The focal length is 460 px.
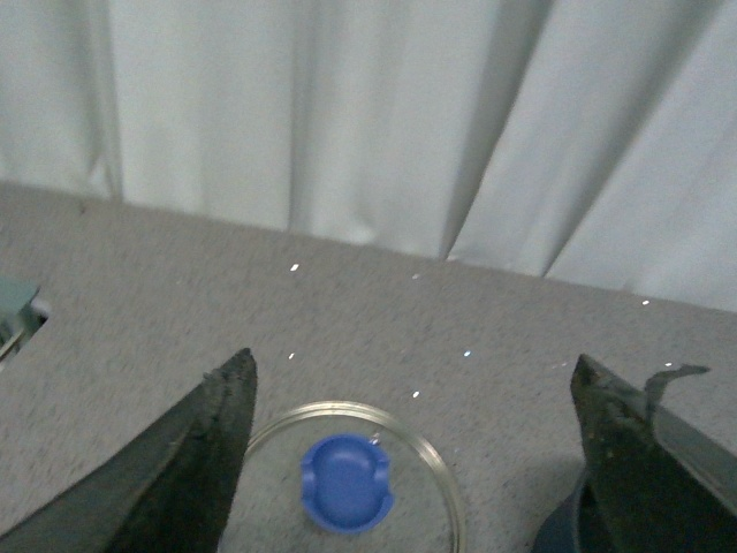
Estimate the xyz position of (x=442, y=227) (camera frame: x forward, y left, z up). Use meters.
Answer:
(0.534, -0.087, 0.066)

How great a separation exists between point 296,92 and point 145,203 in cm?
23.8

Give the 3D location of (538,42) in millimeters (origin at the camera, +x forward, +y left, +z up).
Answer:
(386, -144, 205)

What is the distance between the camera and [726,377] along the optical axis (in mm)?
488

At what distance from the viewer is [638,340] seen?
1.674 feet

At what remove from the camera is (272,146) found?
1.608 feet

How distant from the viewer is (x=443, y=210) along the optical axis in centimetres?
51.7

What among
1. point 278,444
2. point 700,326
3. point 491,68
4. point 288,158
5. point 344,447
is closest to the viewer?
point 344,447

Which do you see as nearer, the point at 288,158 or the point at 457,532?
the point at 457,532

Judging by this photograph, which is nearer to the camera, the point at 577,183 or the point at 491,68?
the point at 491,68

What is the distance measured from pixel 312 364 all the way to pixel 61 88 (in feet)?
1.287

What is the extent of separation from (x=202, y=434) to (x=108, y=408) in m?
0.336

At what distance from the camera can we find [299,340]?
0.432m

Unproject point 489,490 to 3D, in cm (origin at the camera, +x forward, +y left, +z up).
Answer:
(34.8, -9.3, -15.7)

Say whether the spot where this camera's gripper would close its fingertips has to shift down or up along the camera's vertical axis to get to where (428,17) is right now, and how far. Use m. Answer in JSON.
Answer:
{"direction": "up", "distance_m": 0.248}

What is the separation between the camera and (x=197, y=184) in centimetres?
53.0

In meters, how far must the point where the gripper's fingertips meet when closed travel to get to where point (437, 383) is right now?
0.330

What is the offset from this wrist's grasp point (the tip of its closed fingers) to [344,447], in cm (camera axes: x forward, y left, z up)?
(19.6, 2.5, -8.8)

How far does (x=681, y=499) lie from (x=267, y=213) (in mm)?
519

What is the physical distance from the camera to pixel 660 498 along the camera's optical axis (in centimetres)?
7.2

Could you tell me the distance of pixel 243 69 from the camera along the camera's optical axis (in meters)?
0.440

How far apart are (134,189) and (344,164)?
0.257m

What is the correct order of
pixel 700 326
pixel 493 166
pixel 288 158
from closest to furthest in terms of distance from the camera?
pixel 493 166, pixel 288 158, pixel 700 326

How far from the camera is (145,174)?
53.0 cm

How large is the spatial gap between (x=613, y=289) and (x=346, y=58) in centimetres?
42.1

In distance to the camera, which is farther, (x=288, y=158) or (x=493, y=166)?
(x=288, y=158)

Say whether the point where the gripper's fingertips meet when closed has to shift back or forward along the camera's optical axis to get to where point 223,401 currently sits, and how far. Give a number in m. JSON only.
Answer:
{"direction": "back", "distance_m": 0.022}
